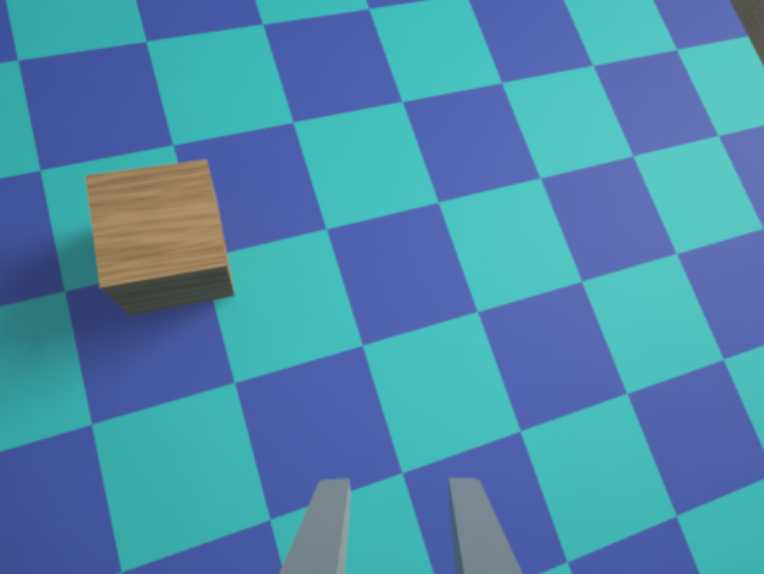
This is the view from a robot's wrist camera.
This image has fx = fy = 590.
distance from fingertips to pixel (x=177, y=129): 17.8 cm
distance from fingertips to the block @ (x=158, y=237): 11.4 cm
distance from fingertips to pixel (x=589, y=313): 15.3 cm
